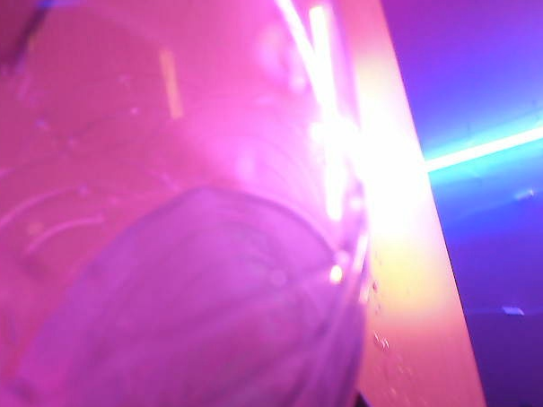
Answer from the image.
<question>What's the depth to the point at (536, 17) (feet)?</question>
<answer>4.6 feet.</answer>
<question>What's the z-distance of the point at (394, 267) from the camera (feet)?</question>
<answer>1.3 feet.</answer>
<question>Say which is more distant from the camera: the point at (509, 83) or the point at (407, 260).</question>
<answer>The point at (509, 83).</answer>
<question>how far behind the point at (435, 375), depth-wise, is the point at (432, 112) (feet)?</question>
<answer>4.1 feet.</answer>
